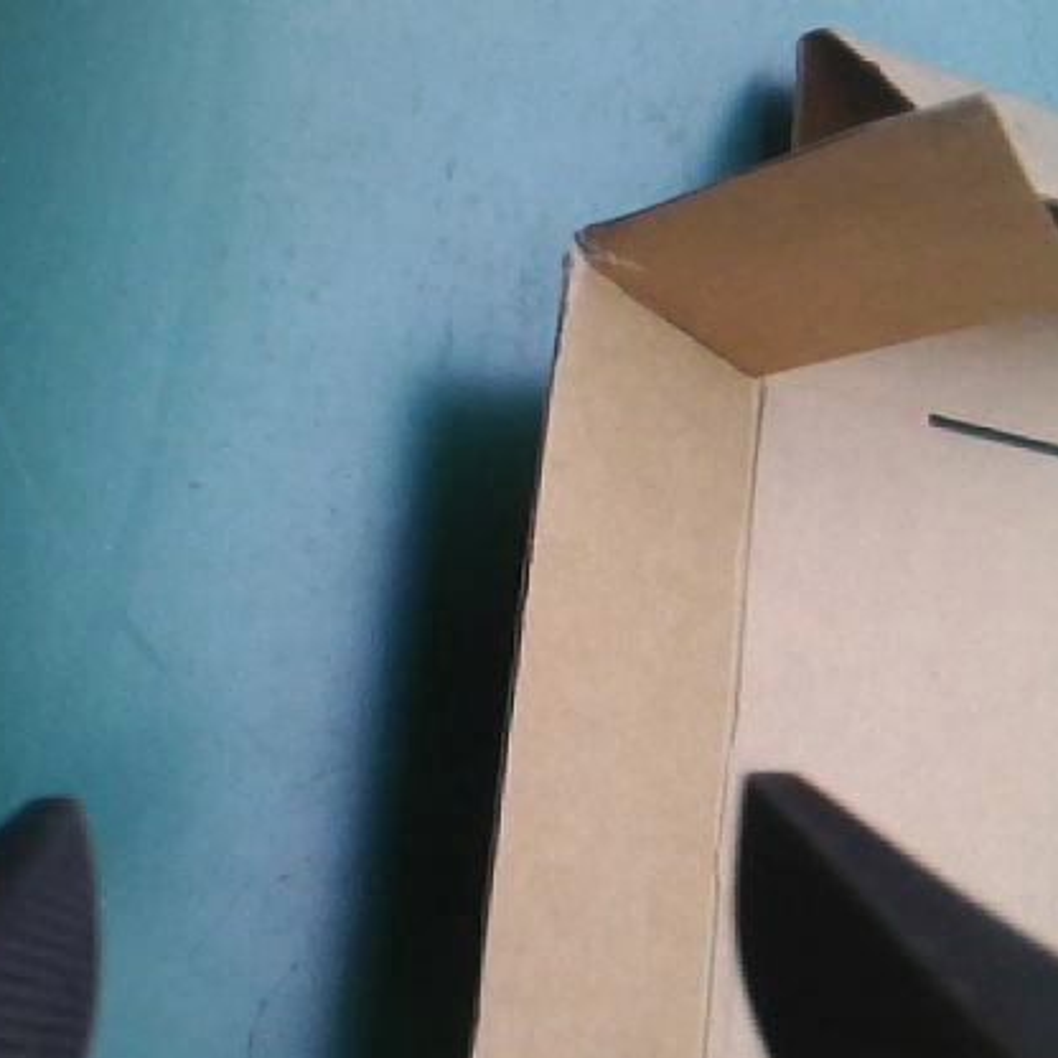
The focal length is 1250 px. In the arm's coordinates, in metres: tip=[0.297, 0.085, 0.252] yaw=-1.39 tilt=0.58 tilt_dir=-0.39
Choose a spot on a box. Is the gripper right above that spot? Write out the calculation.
Box: at (878, 535)
Going straight down, the gripper lands at: (146, 781)
Error right in the picture ≈ 0.212 m
Error up in the picture ≈ 0.061 m
Picture right, in the arm's axes = (cos(yaw), sin(yaw)) = (cos(-1.39), sin(-1.39)) = (0.180, -0.984)
Picture up, in the arm's axes = (-sin(yaw), cos(yaw)) = (0.984, 0.180)
Move = error right · picture right + error up · picture up = 0.212 · (0.180, -0.984) + 0.061 · (0.984, 0.180) = (0.098, -0.198) m
New position = tip + move = (0.297, 0.085) + (0.098, -0.198) = (0.395, -0.113) m
Length of the move = √(0.098² + (-0.198)²) = 0.221 m
Lined up (within 0.02 m)? 0.221 ≥ 0.02, so no
